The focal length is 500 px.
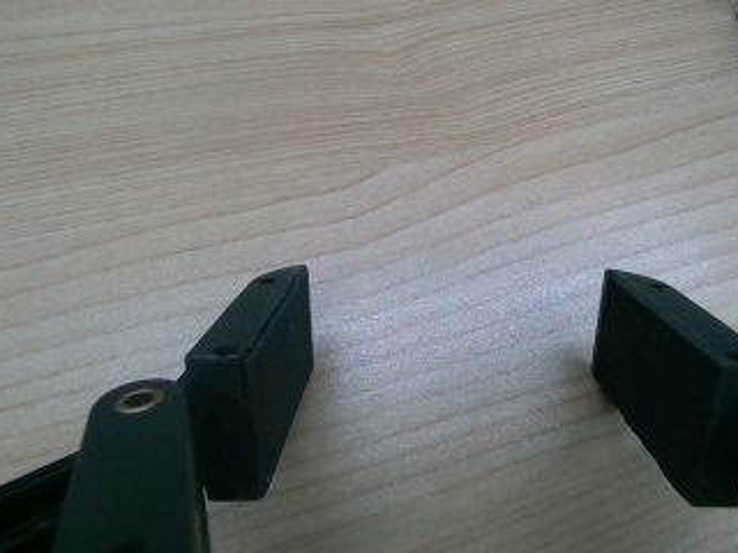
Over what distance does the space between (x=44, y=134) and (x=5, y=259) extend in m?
0.042

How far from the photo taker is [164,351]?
117mm

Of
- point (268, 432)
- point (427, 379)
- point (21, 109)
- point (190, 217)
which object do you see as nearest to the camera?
point (268, 432)

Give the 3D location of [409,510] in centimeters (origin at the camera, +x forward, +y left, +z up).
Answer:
(9.8, -0.8, -4.6)

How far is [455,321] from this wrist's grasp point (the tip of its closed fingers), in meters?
0.005

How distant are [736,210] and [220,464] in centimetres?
13.9

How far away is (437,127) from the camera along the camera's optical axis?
0.145 meters

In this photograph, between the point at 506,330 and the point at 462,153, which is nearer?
the point at 506,330

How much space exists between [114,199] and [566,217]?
0.120 meters

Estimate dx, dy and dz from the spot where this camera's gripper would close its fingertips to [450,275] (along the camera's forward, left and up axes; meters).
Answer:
(0.010, -0.002, 0.008)

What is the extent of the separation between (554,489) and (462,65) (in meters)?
0.126

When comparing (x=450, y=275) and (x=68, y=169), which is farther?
(x=68, y=169)

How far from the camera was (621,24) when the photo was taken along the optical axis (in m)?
0.164

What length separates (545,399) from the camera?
0.107 metres

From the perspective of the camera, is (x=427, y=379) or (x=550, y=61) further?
(x=550, y=61)

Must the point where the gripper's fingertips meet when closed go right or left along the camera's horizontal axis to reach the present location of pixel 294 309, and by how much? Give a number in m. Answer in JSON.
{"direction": "left", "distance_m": 0.031}

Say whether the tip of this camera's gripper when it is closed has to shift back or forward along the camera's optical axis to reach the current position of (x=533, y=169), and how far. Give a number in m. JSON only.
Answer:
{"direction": "forward", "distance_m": 0.024}

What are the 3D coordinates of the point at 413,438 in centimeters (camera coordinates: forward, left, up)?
(10.4, -1.0, -3.4)

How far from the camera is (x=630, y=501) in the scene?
96 millimetres

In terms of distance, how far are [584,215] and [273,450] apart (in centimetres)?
9.8

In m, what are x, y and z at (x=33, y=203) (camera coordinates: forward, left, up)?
(0.139, 0.088, 0.019)

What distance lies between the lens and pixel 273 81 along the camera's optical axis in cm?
15.7

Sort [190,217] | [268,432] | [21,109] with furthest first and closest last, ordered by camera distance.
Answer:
1. [21,109]
2. [190,217]
3. [268,432]

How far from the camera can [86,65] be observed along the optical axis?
6.47 inches

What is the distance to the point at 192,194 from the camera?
0.452 ft

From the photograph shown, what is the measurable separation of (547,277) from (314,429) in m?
0.066

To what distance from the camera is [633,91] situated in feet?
0.489
